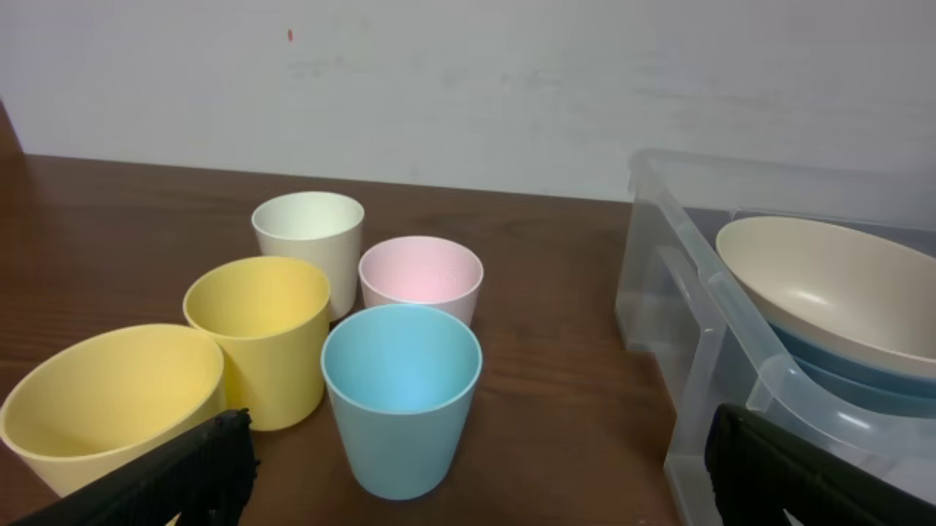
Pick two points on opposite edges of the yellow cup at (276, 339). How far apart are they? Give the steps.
Actual size ≈ 10.2 cm
Edges: (238, 260), (312, 411)
Apparent size = sqrt((312 - 238)^2 + (411 - 260)^2) = 168 px
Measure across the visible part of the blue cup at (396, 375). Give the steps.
Actual size ≈ 9.9 cm
Edges: (363, 487), (418, 306)
Apparent size = sqrt((418 - 363)^2 + (487 - 306)^2) = 189 px
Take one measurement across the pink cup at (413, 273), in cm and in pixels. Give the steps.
Actual size ≈ 7.6 cm
Edges: (360, 264), (478, 285)
Apparent size = sqrt((478 - 360)^2 + (285 - 264)^2) = 120 px
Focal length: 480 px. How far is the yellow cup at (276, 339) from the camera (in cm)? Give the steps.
Depth = focal length * actual size / apparent size = 480 * 10.2 / 168 = 29.1 cm
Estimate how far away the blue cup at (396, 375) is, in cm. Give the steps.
Depth = focal length * actual size / apparent size = 480 * 9.9 / 189 = 25.1 cm
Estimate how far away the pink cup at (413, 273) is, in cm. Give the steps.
Depth = focal length * actual size / apparent size = 480 * 7.6 / 120 = 30.4 cm
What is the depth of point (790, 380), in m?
0.175
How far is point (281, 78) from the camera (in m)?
0.549
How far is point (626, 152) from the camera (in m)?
0.583
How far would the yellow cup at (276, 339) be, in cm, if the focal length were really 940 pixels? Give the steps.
Depth = focal length * actual size / apparent size = 940 * 10.2 / 168 = 57.1 cm
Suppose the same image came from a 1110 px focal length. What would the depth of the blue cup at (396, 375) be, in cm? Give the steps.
Depth = focal length * actual size / apparent size = 1110 * 9.9 / 189 = 58.1 cm
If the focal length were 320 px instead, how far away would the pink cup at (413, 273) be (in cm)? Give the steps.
Depth = focal length * actual size / apparent size = 320 * 7.6 / 120 = 20.3 cm
